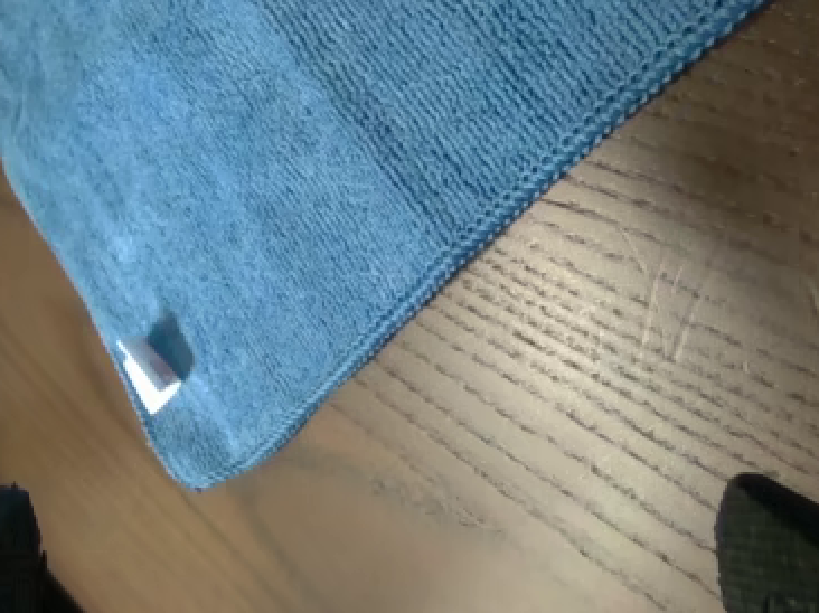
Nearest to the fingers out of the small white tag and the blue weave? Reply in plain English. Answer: Of the small white tag and the blue weave, the manipulator's fingertips sit nearer to the blue weave.
